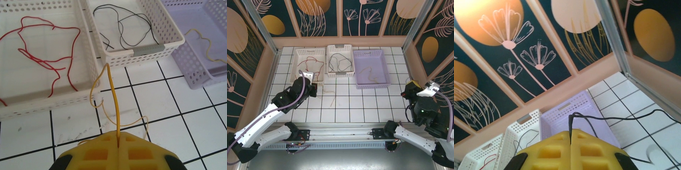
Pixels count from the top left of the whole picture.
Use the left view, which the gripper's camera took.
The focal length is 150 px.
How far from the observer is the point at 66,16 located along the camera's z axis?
17.89 inches

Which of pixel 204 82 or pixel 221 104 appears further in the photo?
pixel 221 104

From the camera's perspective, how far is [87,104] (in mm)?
343

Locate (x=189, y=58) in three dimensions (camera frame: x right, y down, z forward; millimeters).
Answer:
(193, -69, 371)

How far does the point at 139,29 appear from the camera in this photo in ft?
1.538

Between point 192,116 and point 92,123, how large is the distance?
0.795ft

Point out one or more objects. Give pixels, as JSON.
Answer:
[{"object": "red cable", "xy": [45, 59]}, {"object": "yellow cable", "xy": [112, 92]}]

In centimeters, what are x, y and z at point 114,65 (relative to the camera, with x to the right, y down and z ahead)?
(0.3, -4.9, 37.6)

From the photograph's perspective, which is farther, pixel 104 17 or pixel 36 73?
pixel 104 17

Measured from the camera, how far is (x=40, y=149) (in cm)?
29.1

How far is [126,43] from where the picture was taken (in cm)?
43.7

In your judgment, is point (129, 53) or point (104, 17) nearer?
point (129, 53)

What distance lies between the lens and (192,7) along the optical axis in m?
0.550

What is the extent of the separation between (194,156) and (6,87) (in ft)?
1.469

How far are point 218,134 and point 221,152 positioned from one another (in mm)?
41

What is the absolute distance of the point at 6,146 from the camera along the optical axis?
286 millimetres

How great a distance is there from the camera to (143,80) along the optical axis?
15.39 inches

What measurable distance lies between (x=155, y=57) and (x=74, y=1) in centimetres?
29.0
